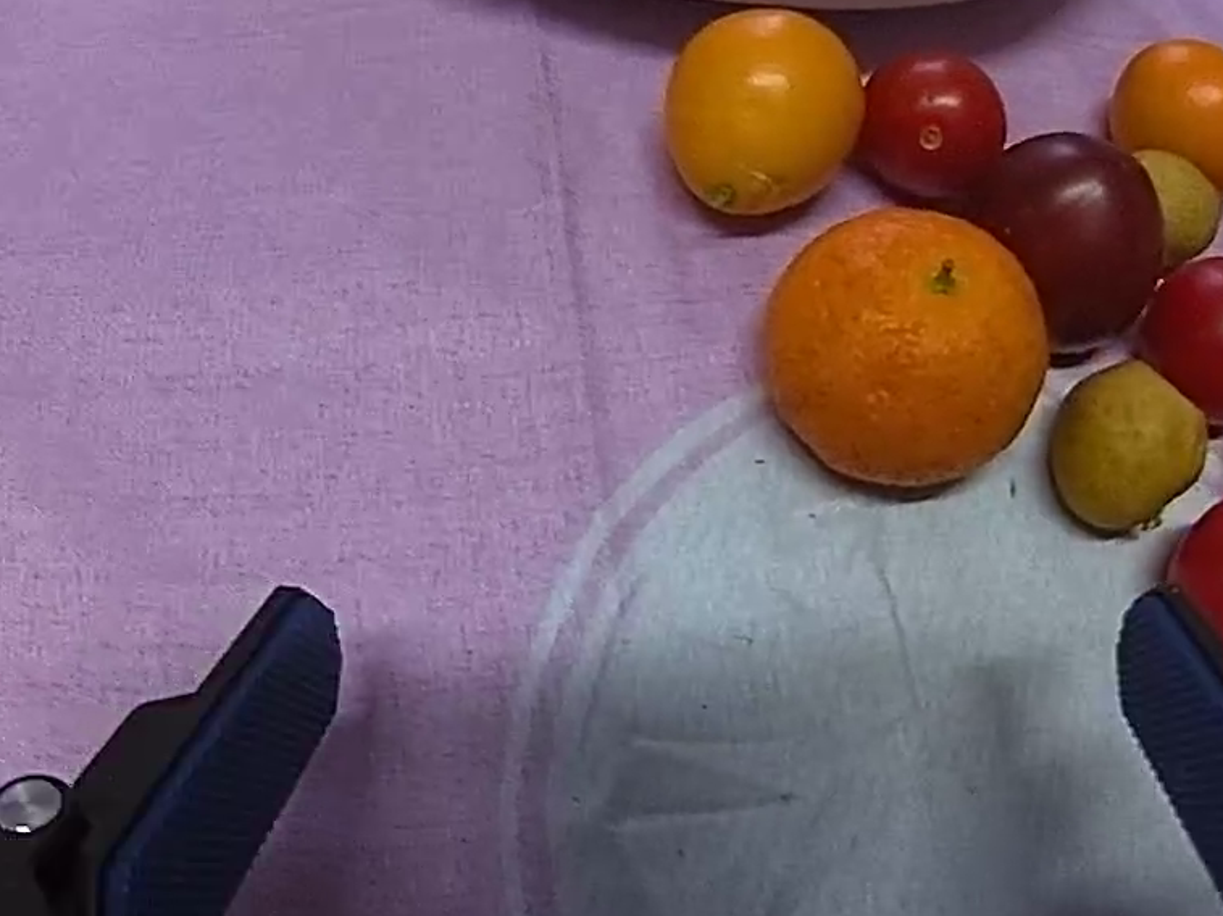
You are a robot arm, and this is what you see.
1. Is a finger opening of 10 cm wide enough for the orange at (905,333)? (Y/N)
Y.
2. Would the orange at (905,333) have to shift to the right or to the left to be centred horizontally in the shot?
left
